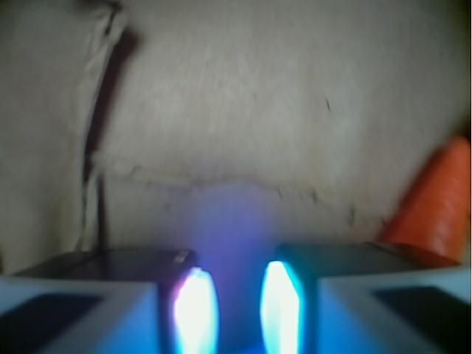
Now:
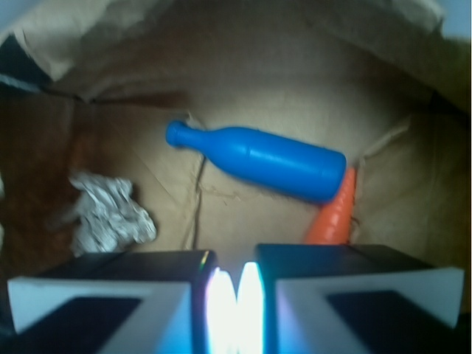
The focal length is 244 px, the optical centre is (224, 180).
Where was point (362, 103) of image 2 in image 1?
[452, 11]
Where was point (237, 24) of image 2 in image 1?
out of view
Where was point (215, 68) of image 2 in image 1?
out of view
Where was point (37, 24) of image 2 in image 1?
out of view
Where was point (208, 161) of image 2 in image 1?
[121, 96]
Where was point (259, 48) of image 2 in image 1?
out of view
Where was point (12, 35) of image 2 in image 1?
out of view
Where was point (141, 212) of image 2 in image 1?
out of view
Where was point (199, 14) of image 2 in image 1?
out of view
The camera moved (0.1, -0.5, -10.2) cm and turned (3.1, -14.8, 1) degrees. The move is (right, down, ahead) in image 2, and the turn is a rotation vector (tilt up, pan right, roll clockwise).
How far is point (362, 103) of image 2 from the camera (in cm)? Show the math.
In image 1: (452, 11)
Lens distortion: too large to triangulate
Depth: about 15.0 cm
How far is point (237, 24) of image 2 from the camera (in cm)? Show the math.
In image 1: out of view, so can't triangulate
Depth: about 12.7 cm
